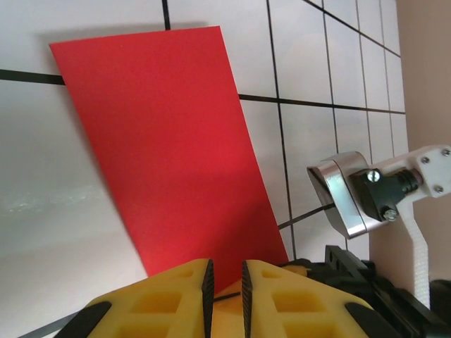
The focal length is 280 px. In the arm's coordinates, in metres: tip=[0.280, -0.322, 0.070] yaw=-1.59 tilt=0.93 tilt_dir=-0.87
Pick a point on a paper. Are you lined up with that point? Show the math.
Paper: pixel (169, 140)
Going straight down, the gripper lands at: (138, 247)
Gap right in the picture ≈ 0.015 m
Gap up in the picture ≈ 0.055 m
Picture right, in the arm's axes = (cos(yaw), sin(yaw)) = (cos(-1.59), sin(-1.59)) = (-0.019, -1.000)
Picture up, in the arm's axes = (-sin(yaw), cos(yaw)) = (1.000, -0.019)
Move = gap right × picture right + gap up × picture up = 0.015 × (-0.019, -1.000) + 0.055 × (1.000, -0.019) = (0.055, -0.016) m
Goal = tip + move = (0.280, -0.322) + (0.055, -0.016) = (0.335, -0.338) m
Length of the move = √(0.055² + (-0.016)²) = 0.057 m
Lined up (within 0.02 m)? 0.057 ≥ 0.02, so no
